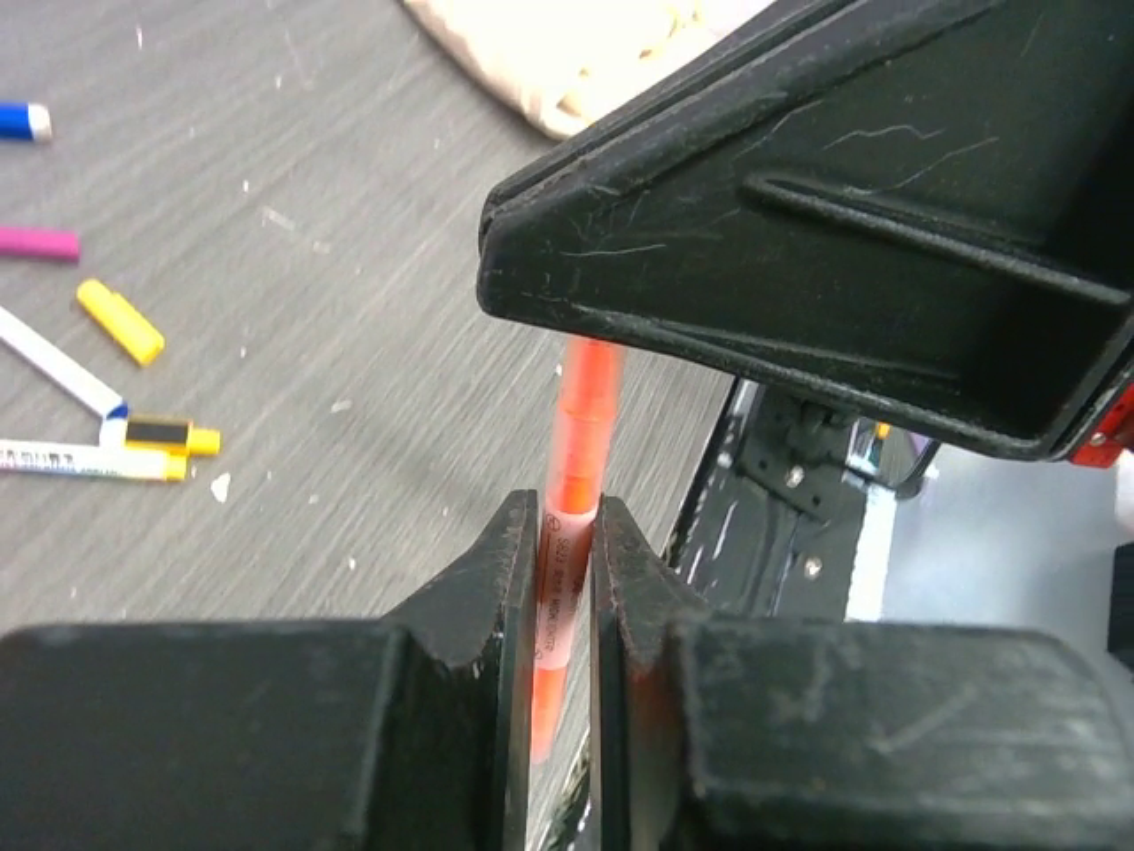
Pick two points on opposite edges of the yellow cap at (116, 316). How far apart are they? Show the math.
Physical size ≈ 4.4 cm
Opposite edges: (84, 283), (156, 356)
Size in the image = sqrt((156 - 84)^2 + (356 - 283)^2) = 103 px
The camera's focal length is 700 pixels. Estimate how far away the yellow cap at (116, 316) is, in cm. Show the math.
Depth = focal length * physical size / size in the image = 700 * 4.4 / 103 = 29.9 cm
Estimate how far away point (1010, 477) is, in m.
0.53
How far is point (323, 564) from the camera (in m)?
0.29
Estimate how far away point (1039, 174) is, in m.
0.09
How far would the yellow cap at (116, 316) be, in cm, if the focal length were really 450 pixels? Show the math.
Depth = focal length * physical size / size in the image = 450 * 4.4 / 103 = 19.2 cm
